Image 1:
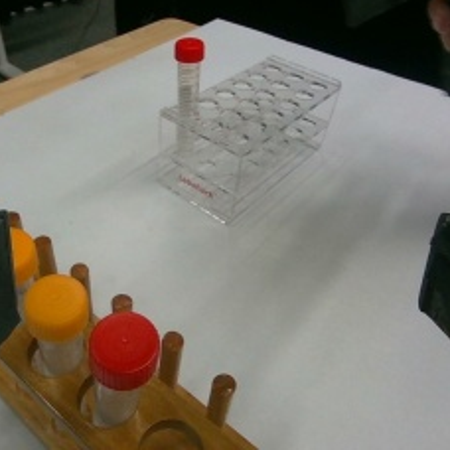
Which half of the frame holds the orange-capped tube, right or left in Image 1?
left
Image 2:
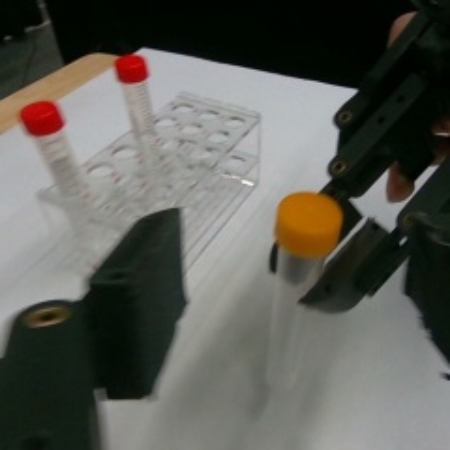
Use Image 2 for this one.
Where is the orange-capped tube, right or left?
right
